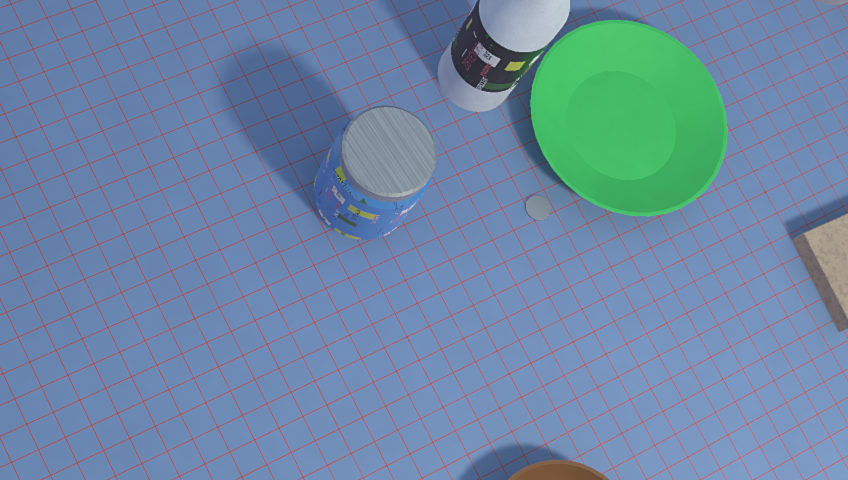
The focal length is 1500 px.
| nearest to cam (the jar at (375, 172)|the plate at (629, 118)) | jar |
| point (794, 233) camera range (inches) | 47.4 |
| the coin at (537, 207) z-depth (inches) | 45.3 |
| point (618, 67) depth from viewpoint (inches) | 47.3 |
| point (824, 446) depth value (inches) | 45.5 |
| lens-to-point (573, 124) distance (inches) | 46.3 |
